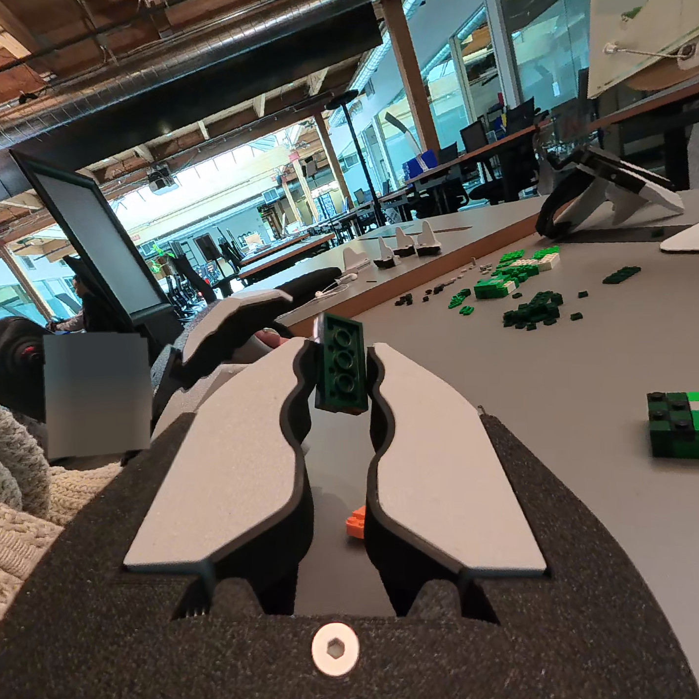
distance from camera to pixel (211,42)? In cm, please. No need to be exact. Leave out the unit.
414
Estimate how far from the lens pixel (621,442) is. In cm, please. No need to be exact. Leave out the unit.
21
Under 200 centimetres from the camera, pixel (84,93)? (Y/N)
N
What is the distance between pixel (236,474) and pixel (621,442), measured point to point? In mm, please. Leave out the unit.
216
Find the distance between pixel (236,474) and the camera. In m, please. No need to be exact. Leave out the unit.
0.08
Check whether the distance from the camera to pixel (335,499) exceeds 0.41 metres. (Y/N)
N
